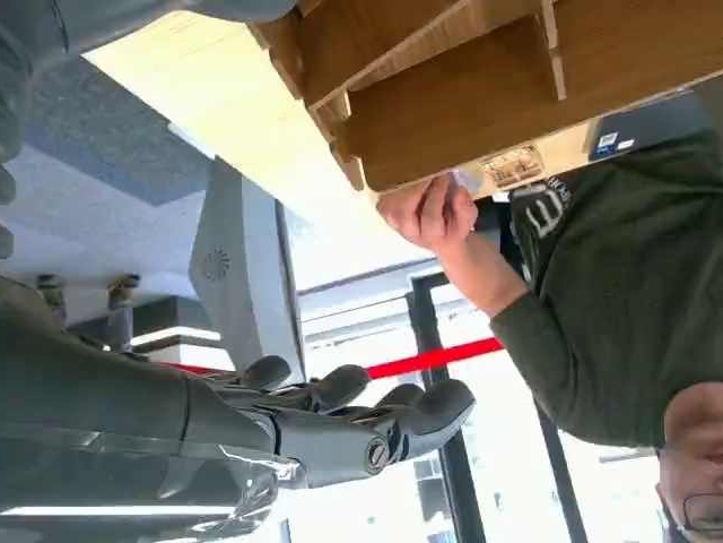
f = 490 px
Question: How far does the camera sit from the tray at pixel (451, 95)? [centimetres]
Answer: approximately 24.2 cm

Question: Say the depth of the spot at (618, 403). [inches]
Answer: approximately 29.0 in

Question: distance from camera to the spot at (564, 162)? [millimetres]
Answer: approximately 564 mm

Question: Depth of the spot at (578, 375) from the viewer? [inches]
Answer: approximately 30.2 in

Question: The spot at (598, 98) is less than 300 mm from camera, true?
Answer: yes

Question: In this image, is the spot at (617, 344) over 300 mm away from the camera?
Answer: yes

